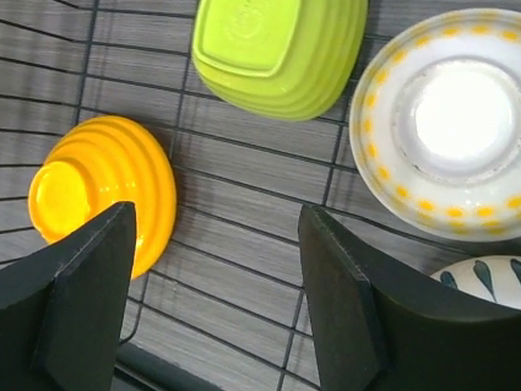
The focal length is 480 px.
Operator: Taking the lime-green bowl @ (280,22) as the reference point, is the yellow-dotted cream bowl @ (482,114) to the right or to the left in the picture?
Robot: Right.
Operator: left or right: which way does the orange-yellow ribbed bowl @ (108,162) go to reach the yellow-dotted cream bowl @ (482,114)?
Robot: Right.
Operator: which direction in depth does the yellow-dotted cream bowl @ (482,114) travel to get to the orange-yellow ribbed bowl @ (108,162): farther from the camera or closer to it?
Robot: Farther.
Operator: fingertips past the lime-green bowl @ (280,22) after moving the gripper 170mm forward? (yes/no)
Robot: Yes.
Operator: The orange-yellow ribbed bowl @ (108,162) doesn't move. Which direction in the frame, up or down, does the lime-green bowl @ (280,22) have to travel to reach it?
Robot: Down.
